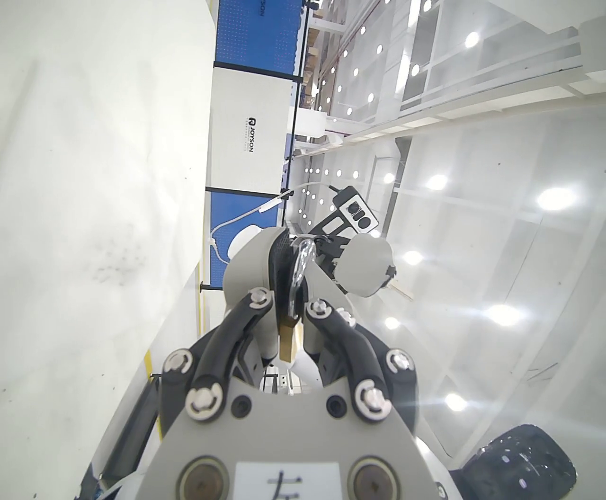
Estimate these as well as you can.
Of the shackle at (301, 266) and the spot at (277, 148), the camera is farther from the spot at (277, 148).
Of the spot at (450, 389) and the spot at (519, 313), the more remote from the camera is the spot at (450, 389).
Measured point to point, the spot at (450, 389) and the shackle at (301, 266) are 6.09 meters apart.
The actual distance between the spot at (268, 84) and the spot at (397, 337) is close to 5.57 meters.
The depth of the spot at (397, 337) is 5.30 meters.
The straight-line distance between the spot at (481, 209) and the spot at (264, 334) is 5.25 meters.
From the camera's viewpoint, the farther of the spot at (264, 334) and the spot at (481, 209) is the spot at (481, 209).
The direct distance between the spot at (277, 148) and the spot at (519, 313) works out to 4.81 meters.
